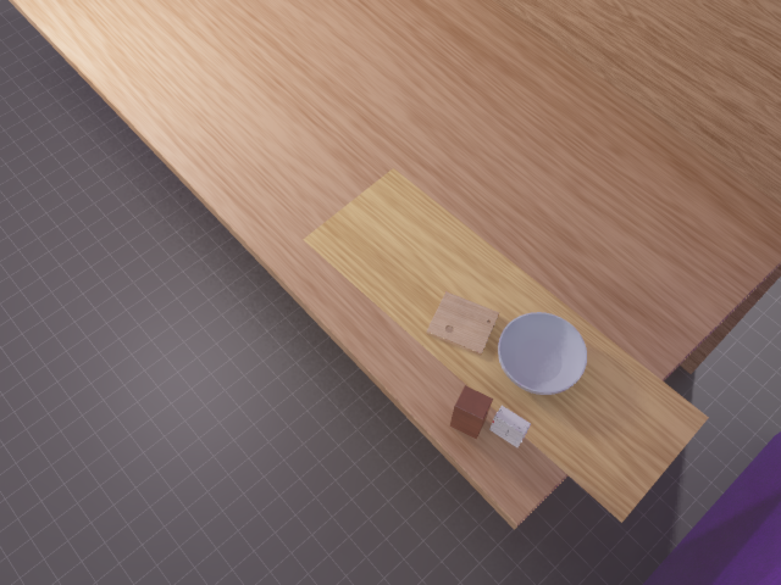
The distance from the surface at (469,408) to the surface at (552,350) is 21 cm.
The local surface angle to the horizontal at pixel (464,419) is 90 deg.
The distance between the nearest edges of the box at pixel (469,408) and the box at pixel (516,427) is 1 cm.
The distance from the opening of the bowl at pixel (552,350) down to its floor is 3 cm.
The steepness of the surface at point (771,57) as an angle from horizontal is 90 deg.
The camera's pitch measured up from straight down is 29 deg.
